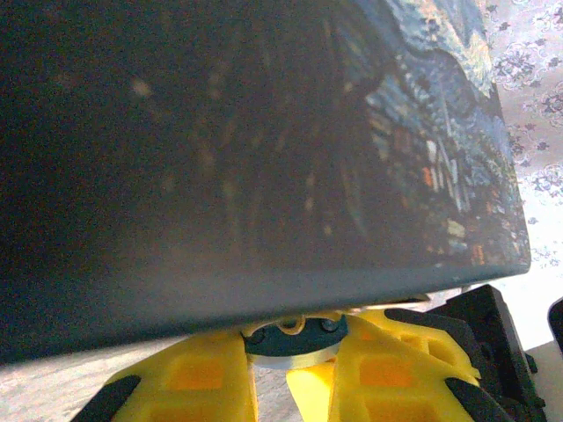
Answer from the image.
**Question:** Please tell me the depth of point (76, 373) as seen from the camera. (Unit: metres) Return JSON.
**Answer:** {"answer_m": 0.121}

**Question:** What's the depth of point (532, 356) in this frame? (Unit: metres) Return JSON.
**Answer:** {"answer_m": 0.148}

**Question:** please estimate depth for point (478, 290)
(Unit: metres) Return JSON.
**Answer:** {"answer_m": 0.160}

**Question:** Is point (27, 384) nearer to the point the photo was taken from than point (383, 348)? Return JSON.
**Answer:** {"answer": false}

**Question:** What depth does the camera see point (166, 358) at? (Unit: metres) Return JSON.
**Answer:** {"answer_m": 0.070}

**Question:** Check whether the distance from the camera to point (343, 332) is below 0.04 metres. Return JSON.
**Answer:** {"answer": false}

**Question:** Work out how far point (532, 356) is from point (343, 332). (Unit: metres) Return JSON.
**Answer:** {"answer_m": 0.119}

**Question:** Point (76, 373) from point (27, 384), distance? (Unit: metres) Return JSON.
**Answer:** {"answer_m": 0.014}

